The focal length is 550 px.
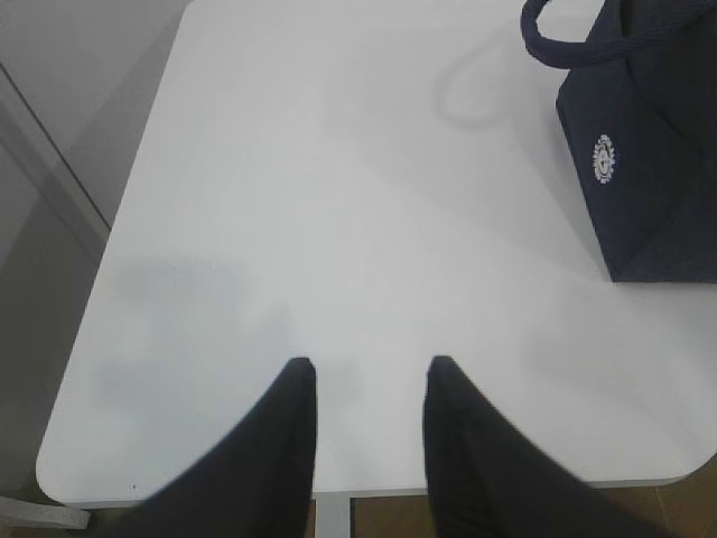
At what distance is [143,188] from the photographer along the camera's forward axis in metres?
0.46

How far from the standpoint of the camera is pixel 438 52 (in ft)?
1.86

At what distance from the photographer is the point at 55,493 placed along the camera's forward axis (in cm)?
31.8

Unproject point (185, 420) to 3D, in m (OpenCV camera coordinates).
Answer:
(-0.107, 0.105, 0.343)

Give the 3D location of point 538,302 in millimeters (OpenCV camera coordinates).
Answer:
(127, 36, 392)

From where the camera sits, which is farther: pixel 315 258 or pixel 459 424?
pixel 315 258

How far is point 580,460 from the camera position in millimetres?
329

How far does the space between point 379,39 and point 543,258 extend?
30.6 centimetres

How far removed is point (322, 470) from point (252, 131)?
30.2cm

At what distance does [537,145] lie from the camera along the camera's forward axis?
18.98 inches

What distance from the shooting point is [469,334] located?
376 mm

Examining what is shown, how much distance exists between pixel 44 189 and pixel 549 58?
699 millimetres

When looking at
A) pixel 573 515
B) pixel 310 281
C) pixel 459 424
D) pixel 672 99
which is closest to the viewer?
pixel 573 515

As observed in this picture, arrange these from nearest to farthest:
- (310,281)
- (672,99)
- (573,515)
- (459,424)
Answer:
(573,515) < (459,424) < (672,99) < (310,281)

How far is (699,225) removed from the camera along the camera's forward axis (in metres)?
0.31

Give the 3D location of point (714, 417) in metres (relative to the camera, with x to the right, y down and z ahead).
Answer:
(0.217, 0.102, 0.338)

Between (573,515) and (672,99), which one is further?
(672,99)

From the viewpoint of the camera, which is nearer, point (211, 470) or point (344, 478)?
point (211, 470)

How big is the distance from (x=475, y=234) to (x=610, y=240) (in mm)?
94

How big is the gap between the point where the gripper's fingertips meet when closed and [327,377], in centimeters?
24.6

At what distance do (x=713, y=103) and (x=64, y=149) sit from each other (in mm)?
711

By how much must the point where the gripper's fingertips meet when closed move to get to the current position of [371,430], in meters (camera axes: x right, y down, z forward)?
(0.005, 0.075, 0.220)

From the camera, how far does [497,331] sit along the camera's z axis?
37.9 cm

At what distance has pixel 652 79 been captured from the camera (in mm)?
326

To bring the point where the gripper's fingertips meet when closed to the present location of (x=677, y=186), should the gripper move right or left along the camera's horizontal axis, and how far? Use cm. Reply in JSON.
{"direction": "right", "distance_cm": 17.5}

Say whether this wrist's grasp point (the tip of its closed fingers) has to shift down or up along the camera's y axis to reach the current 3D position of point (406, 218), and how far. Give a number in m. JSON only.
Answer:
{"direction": "up", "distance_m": 0.061}

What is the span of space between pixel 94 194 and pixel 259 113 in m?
0.40
